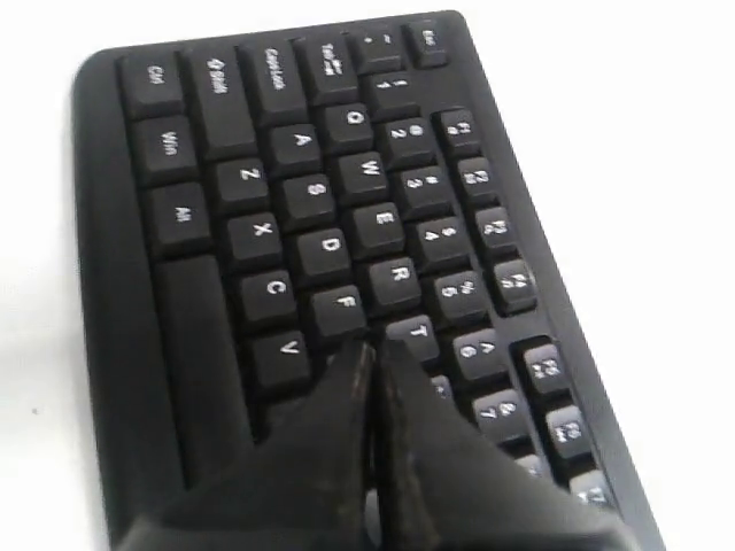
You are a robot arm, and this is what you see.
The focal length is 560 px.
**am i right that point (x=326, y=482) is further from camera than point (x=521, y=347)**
No.

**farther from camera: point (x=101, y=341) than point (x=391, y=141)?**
No.

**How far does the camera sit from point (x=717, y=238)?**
22.7 cm.

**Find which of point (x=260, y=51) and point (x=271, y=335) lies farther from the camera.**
Point (x=260, y=51).

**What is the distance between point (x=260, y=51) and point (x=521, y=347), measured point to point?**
13.0 cm.

